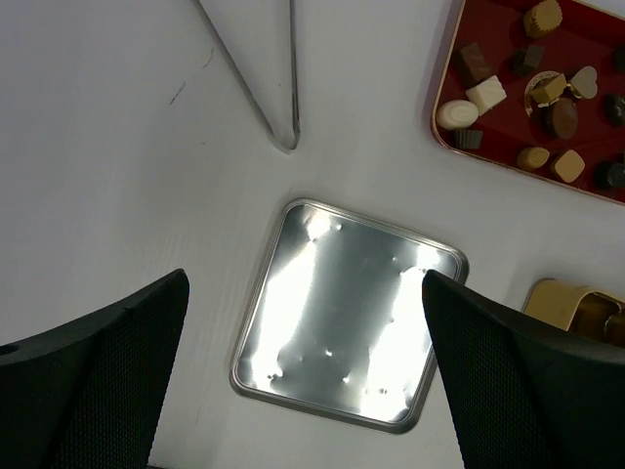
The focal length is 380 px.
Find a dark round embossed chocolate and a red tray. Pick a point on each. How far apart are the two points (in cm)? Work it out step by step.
Dark round embossed chocolate: pixel (608, 173), depth ≈ 36.7 cm
Red tray: pixel (589, 34), depth ≈ 37.0 cm
Gap in the image plane ≈ 13.7 cm
Depth gap = 37.0 - 36.7 = 0.3 cm
Distance = √(gap in the image plane² + depth gap²) = √(13.7² + 0.3²) = 13.7 cm
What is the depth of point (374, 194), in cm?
35.5
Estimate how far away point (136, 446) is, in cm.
10.6
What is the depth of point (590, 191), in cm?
36.2
